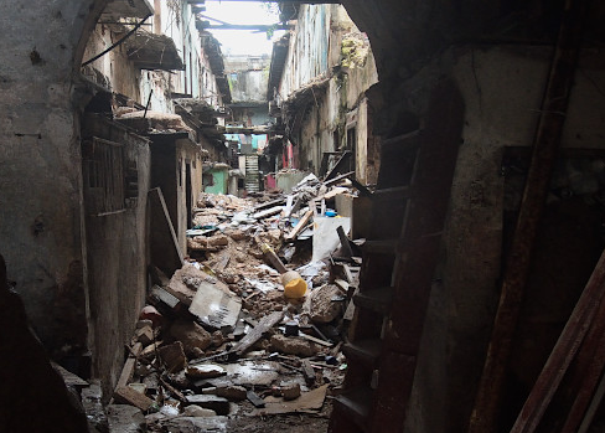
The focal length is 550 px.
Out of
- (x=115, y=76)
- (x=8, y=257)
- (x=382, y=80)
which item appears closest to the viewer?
(x=8, y=257)

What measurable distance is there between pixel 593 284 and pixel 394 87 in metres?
2.12

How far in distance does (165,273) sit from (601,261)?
6.67 m

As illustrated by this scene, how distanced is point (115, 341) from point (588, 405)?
440 cm

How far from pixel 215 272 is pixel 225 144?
17055 millimetres

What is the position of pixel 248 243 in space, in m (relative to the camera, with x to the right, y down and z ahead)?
(-1.23, 0.62, 11.39)

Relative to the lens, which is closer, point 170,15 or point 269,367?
point 269,367

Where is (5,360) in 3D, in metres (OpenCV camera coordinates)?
(-1.71, 0.81, 2.82)

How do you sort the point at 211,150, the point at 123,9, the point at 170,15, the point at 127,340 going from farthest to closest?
the point at 211,150
the point at 170,15
the point at 123,9
the point at 127,340

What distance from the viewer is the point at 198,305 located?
7.93m

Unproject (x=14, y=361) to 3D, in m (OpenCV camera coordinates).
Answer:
(-1.69, 0.84, 2.88)

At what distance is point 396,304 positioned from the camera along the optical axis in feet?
10.8

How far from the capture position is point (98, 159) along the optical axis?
5177 millimetres

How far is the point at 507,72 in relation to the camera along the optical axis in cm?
363

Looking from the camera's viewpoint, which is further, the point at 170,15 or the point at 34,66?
the point at 170,15

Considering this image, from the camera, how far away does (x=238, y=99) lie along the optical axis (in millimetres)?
42631

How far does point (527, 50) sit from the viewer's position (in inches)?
145

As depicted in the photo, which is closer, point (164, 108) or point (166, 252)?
point (166, 252)

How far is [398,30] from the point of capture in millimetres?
4777

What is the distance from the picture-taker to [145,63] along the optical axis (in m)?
12.8

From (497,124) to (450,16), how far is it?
4.53 feet

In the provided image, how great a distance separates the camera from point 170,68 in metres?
13.1

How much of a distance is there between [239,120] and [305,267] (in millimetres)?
34210
